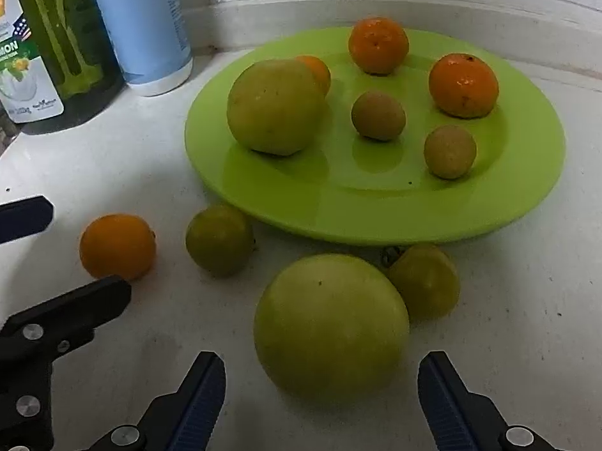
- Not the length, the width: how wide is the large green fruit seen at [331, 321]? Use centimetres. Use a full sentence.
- Width-wise, the large green fruit seen at [331, 321] comes in at 4.6 cm.
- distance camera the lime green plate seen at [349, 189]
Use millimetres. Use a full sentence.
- Looking through the camera, the lime green plate seen at [349, 189] is about 184 mm away.
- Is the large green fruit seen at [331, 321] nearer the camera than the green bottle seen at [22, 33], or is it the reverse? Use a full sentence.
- The nearer to the camera, of the large green fruit seen at [331, 321] and the green bottle seen at [22, 33], is the large green fruit.
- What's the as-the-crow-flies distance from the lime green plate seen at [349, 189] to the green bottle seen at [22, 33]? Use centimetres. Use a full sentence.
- The segment joining the lime green plate seen at [349, 189] and the green bottle seen at [22, 33] has a length of 26.0 cm.
